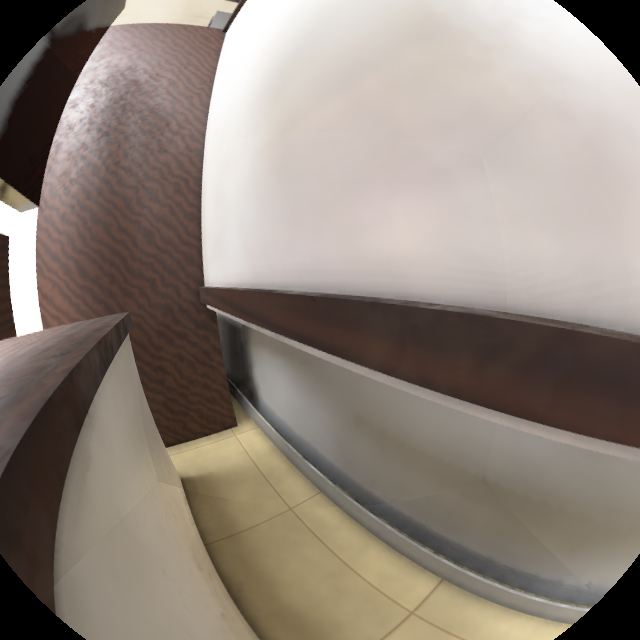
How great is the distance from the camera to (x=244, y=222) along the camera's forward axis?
368 mm

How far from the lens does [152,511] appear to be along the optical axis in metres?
0.185

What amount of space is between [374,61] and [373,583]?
76.8cm

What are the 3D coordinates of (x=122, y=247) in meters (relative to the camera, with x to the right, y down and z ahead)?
(-0.596, -0.219, 0.524)

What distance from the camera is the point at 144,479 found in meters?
0.223

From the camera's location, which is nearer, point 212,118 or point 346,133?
point 346,133

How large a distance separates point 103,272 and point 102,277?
0.015 meters

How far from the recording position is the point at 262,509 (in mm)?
472

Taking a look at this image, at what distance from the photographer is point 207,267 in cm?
64.7

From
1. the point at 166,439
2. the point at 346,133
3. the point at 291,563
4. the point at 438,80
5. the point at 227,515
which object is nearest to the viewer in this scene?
the point at 438,80

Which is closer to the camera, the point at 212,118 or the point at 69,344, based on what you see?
the point at 69,344

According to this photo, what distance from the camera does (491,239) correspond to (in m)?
0.104

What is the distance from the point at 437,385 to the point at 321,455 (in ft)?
1.922

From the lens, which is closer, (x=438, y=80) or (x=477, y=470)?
(x=438, y=80)

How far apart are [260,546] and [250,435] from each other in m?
0.460

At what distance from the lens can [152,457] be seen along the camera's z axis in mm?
328

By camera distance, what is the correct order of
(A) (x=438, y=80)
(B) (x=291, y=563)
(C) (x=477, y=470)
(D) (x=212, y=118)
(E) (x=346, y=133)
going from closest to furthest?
1. (A) (x=438, y=80)
2. (E) (x=346, y=133)
3. (C) (x=477, y=470)
4. (B) (x=291, y=563)
5. (D) (x=212, y=118)

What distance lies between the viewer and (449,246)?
4.96 inches

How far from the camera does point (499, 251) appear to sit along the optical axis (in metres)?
0.102

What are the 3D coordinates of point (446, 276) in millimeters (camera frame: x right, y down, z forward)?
(78, -27, 132)

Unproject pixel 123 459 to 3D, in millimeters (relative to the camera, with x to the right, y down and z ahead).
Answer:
(-235, 167, 182)

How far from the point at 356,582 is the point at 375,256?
582 millimetres

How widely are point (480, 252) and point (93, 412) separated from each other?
34.6 cm
